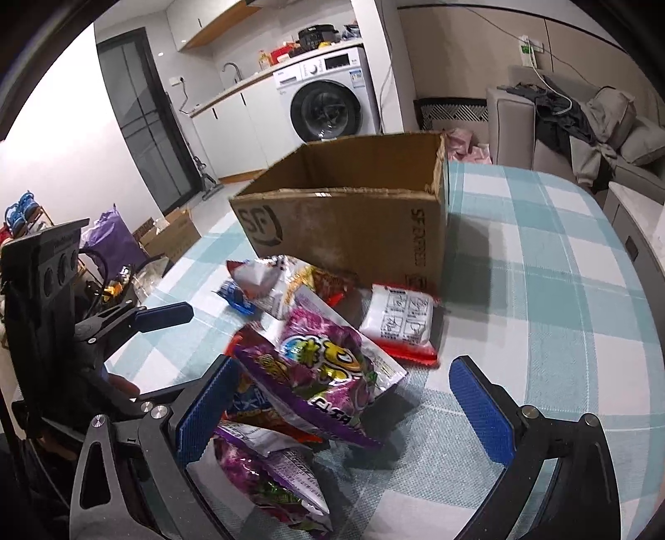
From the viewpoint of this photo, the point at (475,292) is 20.9 centimetres away.
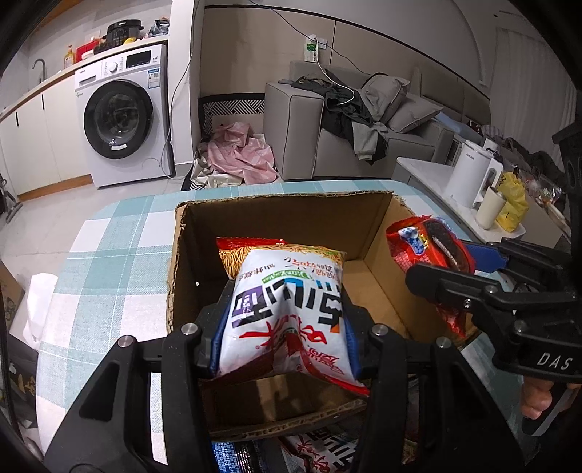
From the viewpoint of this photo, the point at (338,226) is 20.8 centimetres away.
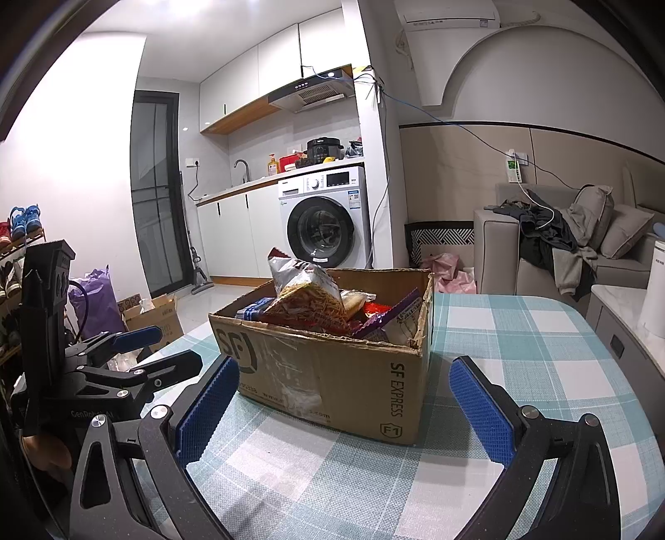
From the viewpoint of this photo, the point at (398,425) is 16.8 centimetres away.
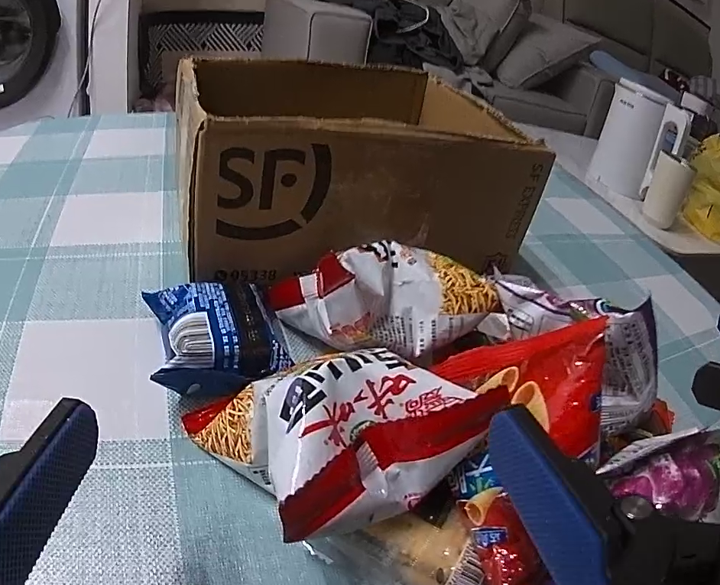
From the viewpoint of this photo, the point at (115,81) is 123.1 centimetres away.
